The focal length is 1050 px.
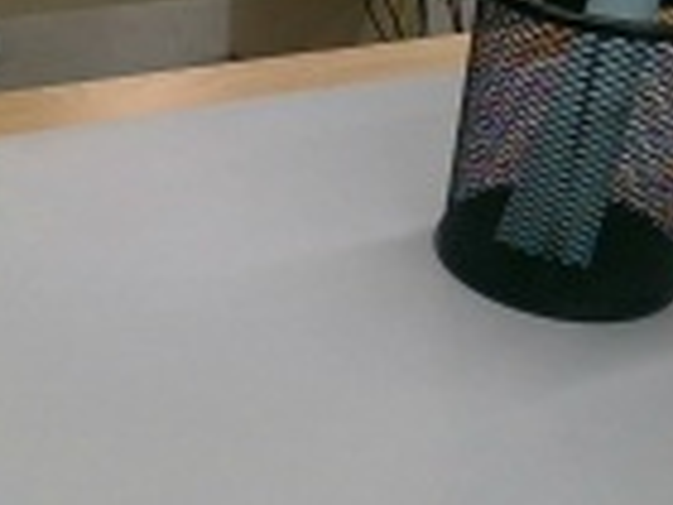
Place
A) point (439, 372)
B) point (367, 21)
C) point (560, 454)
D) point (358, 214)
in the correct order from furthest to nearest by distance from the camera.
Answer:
point (367, 21), point (358, 214), point (439, 372), point (560, 454)

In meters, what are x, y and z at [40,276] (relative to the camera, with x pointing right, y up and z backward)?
(-0.096, -0.008, -0.328)

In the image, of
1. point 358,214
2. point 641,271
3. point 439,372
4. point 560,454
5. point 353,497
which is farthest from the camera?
point 358,214

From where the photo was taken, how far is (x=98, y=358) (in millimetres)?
295

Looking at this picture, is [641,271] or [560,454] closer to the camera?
[560,454]

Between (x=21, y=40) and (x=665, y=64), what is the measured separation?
212.6 centimetres

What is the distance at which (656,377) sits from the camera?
315 mm

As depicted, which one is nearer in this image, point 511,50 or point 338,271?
point 511,50

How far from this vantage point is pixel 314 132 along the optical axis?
1.481 ft

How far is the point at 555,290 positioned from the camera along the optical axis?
0.34m

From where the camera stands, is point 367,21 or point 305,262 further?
point 367,21

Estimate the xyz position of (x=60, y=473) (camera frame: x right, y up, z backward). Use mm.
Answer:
(-68, -55, -252)

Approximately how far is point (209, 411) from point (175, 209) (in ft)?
0.39

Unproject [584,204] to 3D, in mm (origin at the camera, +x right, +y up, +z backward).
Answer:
(72, 14, -321)

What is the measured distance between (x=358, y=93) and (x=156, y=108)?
0.322 feet

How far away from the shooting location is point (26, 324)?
0.30 metres

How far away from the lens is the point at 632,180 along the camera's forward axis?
318mm

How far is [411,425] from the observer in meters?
0.28

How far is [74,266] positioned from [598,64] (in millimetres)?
172

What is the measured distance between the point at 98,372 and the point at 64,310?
1.34 inches

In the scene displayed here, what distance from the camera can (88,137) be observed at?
42.4cm

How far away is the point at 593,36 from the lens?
0.958 feet
